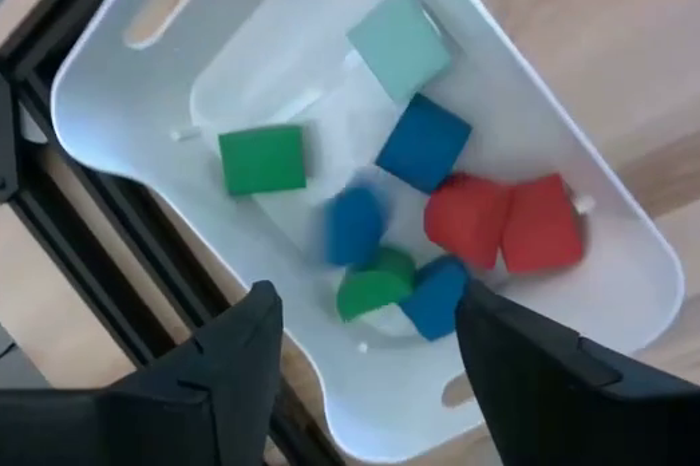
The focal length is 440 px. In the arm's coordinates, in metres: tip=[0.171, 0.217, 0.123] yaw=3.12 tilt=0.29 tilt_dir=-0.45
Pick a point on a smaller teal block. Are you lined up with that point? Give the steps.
Smaller teal block: at (396, 42)
Spot straight below the gripper: (410, 214)
Gap right in the picture ≈ -0.007 m
Gap up in the picture ≈ 0.081 m
Picture right, in the arm's axes = (cos(yaw), sin(yaw)) = (cos(3.12), sin(3.12)) = (-1.000, 0.022)
Picture up, in the arm's axes = (-sin(yaw), cos(yaw)) = (-0.022, -1.000)
Move = gap right * picture right + gap up * picture up = -0.007 * (-1.000, 0.022) + 0.081 * (-0.022, -1.000) = (0.005, -0.081) m
Goal = tip + move = (0.171, 0.217) + (0.005, -0.081) = (0.176, 0.136) m
Length of the move = sqrt(0.005^2 + (-0.081)^2) = 0.081 m
Lined up (within 0.02 m)? 0.081 >= 0.02, so no
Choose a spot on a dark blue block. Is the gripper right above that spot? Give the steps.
Dark blue block: at (355, 210)
Spot straight below the gripper: (410, 214)
Gap right in the picture ≈ -0.025 m
Gap up in the picture ≈ 0.003 m
Picture right, in the arm's axes = (cos(yaw), sin(yaw)) = (cos(3.12), sin(3.12)) = (-1.000, 0.022)
Picture up, in the arm's axes = (-sin(yaw), cos(yaw)) = (-0.022, -1.000)
Move = gap right * picture right + gap up * picture up = -0.025 * (-1.000, 0.022) + 0.003 * (-0.022, -1.000) = (0.025, -0.004) m
Goal = tip + move = (0.171, 0.217) + (0.025, -0.004) = (0.196, 0.213) m
Length of the move = sqrt(0.025^2 + (-0.004)^2) = 0.025 m
Lined up (within 0.02 m)? 0.025 >= 0.02, so no
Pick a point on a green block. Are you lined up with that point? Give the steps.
Green block: at (263, 150)
Spot straight below the gripper: (410, 214)
Gap right in the picture ≈ -0.070 m
Gap up in the picture ≈ 0.033 m
Picture right, in the arm's axes = (cos(yaw), sin(yaw)) = (cos(3.12), sin(3.12)) = (-1.000, 0.022)
Picture up, in the arm's axes = (-sin(yaw), cos(yaw)) = (-0.022, -1.000)
Move = gap right * picture right + gap up * picture up = -0.070 * (-1.000, 0.022) + 0.033 * (-0.022, -1.000) = (0.069, -0.035) m
Goal = tip + move = (0.171, 0.217) + (0.069, -0.035) = (0.240, 0.182) m
Length of the move = sqrt(0.069^2 + (-0.035)^2) = 0.077 m
Lined up (within 0.02 m)? 0.077 >= 0.02, so no
